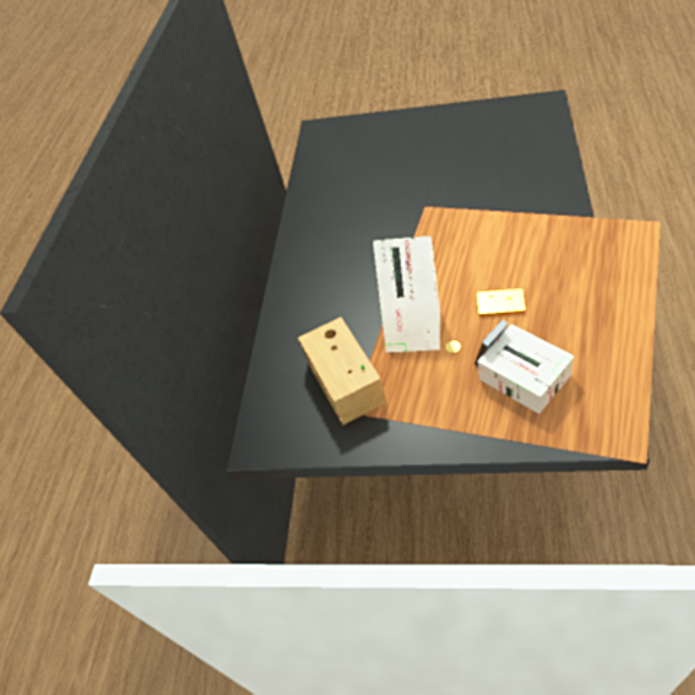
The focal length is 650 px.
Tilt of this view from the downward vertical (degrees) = 40
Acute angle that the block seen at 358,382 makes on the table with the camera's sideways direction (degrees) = 65
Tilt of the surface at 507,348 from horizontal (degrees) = 0
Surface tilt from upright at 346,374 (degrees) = 89
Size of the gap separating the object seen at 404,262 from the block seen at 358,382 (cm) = 4.3
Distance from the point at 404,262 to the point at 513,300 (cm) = 20.1
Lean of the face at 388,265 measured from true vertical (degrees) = 28
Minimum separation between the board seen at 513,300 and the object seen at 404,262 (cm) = 6.4
